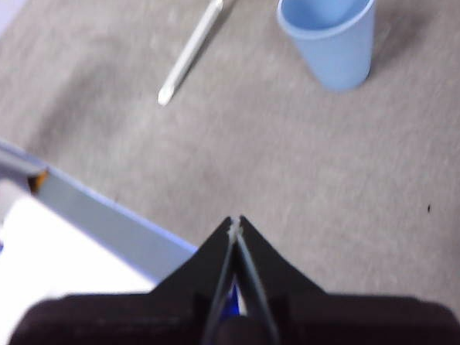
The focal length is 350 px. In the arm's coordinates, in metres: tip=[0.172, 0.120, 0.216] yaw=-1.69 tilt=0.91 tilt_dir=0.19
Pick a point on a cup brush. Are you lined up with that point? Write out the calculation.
Cup brush: at (192, 39)
Going straight down, the gripper lands at: (320, 293)
Gap right in the image ≈ -0.137 m
Gap up in the image ≈ 0.335 m
Image right, in the arm's axes = (cos(yaw), sin(yaw)) = (cos(-1.69), sin(-1.69)) = (-0.119, -0.993)
Image up, in the arm's axes = (-sin(yaw), cos(yaw)) = (0.993, -0.119)
Move = gap right × image right + gap up × image up = -0.137 × (-0.119, -0.993) + 0.335 × (0.993, -0.119) = (0.349, 0.096) m
Target = tip + move = (0.172, 0.120) + (0.349, 0.096) = (0.521, 0.216) m
Distance to move = √(0.349² + 0.096²) = 0.362 m
Lined up (within 0.02 m)? 0.362 ≥ 0.02, so no
